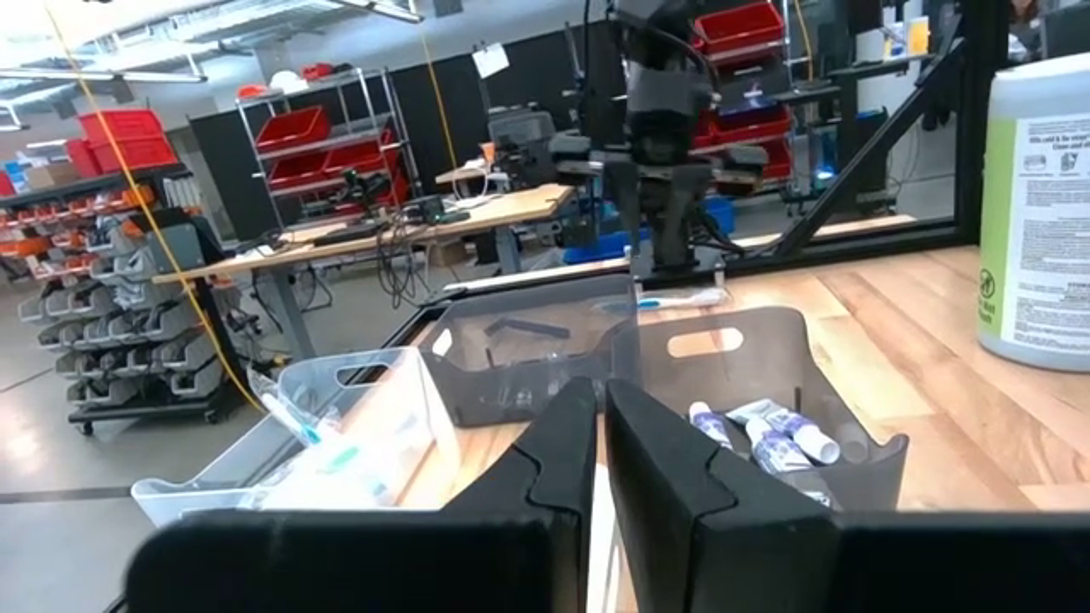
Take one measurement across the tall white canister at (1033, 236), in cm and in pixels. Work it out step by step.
Real size ~ 21.2 cm
Opposite edges: (1033, 65), (1033, 365)
Size in the image = 365 - 65 = 300 px
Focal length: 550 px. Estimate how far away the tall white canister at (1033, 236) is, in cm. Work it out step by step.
Distance from the camera = focal length * real size / size in the image = 550 * 21.2 / 300 = 38.9 cm
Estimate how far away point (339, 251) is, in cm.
212.6
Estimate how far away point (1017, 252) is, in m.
0.397
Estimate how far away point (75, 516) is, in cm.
213.6
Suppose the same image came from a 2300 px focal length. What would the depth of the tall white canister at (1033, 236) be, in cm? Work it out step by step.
Distance from the camera = focal length * real size / size in the image = 2300 * 21.2 / 300 = 162.5 cm
